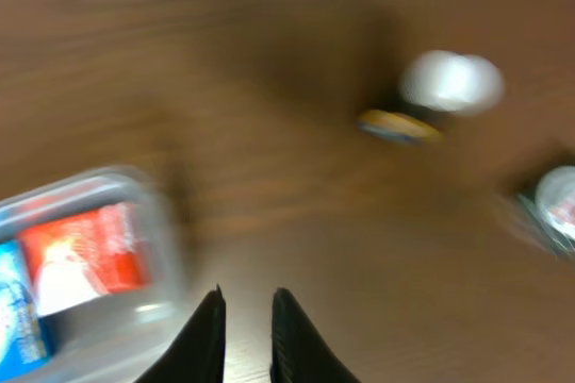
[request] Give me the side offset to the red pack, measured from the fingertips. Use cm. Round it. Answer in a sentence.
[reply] Seen from the wrist camera, the red pack is offset from the fingertips by 13 cm to the left.
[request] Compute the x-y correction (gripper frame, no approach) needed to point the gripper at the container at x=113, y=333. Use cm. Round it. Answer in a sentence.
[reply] The sideways and vertical offset from the gripper's axis to the container at x=113, y=333 is 12 cm to the left and 17 cm down.
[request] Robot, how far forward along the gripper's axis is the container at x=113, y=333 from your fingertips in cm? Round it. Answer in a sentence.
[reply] Along the gripper's pointing direction, the container at x=113, y=333 lies ahead of the fingertips by 15 cm.
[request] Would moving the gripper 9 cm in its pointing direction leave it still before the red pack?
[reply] Yep
